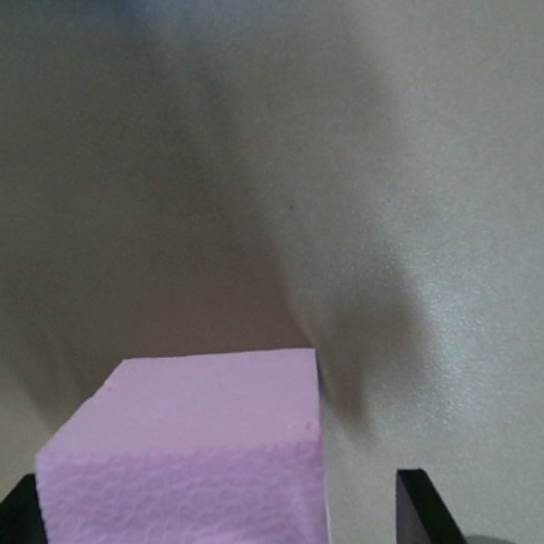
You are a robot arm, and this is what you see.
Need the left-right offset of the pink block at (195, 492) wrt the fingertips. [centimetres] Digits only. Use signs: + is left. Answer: 0.3
